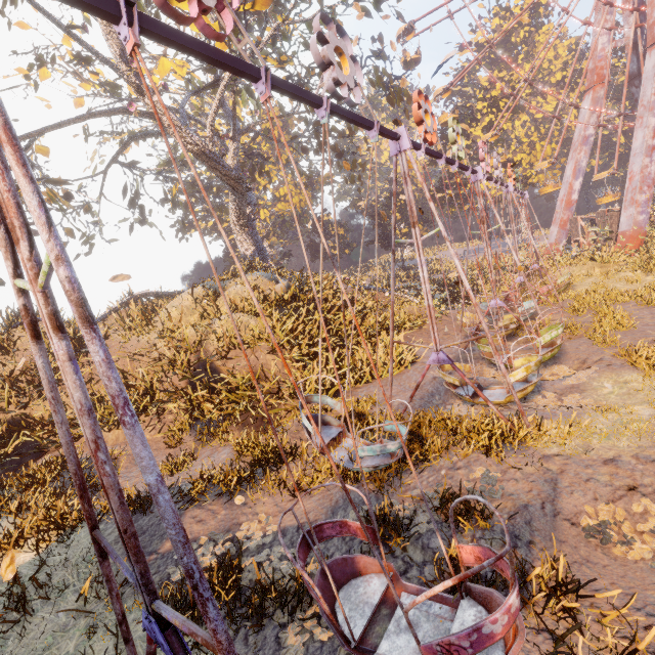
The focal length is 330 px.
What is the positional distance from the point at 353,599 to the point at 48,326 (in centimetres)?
411

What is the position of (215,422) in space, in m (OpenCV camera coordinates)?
(-3.52, 2.97, 10.28)

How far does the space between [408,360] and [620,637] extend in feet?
28.6

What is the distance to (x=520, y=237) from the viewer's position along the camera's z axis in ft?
175

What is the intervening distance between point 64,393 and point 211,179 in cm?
3487

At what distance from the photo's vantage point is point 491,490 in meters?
5.48

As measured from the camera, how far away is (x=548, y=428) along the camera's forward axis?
252 inches

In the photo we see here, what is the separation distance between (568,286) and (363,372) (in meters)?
16.3

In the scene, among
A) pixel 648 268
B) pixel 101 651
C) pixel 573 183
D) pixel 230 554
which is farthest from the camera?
pixel 573 183

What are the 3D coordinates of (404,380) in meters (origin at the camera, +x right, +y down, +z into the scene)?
(2.56, 1.75, 10.85)

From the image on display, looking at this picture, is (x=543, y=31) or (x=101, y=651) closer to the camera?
(x=101, y=651)

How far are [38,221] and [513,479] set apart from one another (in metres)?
6.82

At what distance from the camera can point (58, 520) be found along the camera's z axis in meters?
6.09

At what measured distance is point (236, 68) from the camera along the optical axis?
3283mm

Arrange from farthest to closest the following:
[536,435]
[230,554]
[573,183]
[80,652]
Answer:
[573,183]
[536,435]
[230,554]
[80,652]

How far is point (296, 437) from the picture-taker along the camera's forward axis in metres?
8.76

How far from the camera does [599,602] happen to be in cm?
357

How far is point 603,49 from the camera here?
97.3 feet

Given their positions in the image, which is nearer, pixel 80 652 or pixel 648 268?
pixel 80 652

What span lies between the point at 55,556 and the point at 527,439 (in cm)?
840

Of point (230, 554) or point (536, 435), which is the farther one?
point (536, 435)

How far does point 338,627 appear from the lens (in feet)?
10.7

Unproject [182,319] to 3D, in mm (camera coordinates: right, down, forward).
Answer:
(-6384, -338, 14438)
